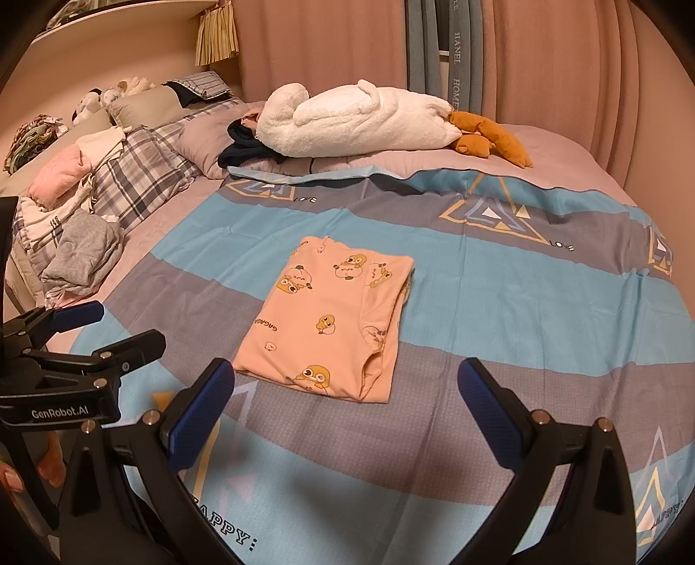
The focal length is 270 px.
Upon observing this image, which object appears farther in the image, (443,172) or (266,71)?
(266,71)

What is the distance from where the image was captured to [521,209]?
19.25 inches

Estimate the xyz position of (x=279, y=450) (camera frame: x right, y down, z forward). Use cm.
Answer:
(-6.8, 16.1, 21.7)

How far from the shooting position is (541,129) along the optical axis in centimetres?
80.6

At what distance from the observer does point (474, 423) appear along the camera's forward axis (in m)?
0.217

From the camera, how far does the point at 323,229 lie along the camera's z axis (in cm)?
48.4

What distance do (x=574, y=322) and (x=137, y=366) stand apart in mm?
481

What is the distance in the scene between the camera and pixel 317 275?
14.51 inches

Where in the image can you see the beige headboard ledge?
(147,107)

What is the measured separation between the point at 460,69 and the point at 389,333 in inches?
50.32

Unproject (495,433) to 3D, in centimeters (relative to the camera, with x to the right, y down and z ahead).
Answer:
(4.7, 4.7, 6.6)

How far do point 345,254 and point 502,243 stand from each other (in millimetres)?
292

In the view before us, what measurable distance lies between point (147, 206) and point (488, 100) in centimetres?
144.7

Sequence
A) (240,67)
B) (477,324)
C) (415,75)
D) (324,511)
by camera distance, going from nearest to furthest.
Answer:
(324,511)
(477,324)
(415,75)
(240,67)

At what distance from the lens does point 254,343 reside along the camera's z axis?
28.4cm

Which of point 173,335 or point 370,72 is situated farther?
point 370,72

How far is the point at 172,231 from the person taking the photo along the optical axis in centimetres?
52.5

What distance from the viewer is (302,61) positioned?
1.064 metres
